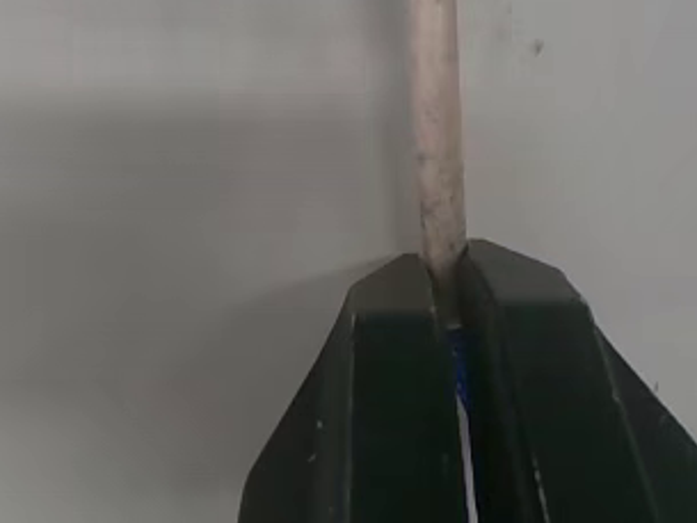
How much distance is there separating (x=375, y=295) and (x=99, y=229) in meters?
0.035

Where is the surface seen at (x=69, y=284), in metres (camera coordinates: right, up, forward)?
(-0.031, -0.002, 0.100)

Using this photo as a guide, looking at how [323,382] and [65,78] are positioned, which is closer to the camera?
[323,382]

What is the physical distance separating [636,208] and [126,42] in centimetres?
6.2

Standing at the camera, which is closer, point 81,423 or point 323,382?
point 323,382

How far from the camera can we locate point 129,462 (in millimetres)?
100

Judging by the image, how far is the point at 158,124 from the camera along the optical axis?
0.101 m

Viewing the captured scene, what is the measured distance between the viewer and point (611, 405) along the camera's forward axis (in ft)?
0.222

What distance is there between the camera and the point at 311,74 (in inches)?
4.02

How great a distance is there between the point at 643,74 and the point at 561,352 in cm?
4.9

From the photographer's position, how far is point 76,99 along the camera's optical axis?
0.100 m

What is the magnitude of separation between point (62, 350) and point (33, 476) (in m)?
0.014

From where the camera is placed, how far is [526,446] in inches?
2.55

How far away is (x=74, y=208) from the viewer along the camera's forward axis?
0.100 metres

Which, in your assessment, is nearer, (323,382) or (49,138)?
(323,382)

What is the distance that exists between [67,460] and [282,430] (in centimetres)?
3.7

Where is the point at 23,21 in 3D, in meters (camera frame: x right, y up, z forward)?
(-0.036, 0.027, 0.099)

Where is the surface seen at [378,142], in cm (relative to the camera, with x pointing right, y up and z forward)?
(0.3, 1.4, 10.2)

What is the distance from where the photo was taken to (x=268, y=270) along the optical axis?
102 mm

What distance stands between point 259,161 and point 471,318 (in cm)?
3.2

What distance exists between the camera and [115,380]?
0.100m
